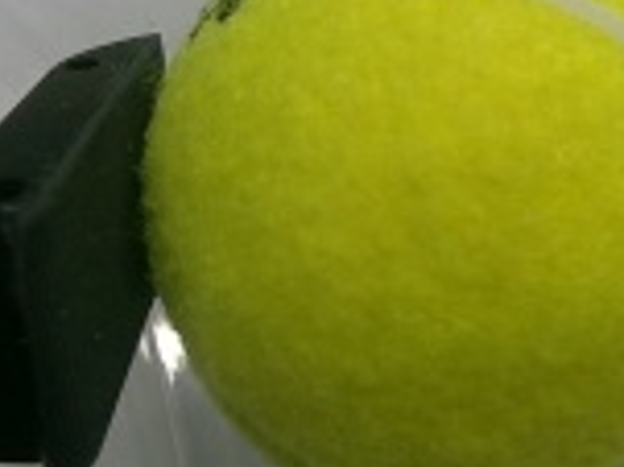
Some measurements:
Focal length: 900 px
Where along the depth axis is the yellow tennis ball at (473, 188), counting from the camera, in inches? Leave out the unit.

2.8

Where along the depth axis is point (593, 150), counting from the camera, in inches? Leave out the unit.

2.8

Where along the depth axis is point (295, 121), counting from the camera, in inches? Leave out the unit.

3.1

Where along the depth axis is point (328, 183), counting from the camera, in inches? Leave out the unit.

3.0

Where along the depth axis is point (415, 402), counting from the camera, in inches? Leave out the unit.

3.1

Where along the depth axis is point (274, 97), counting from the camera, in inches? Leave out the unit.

3.2

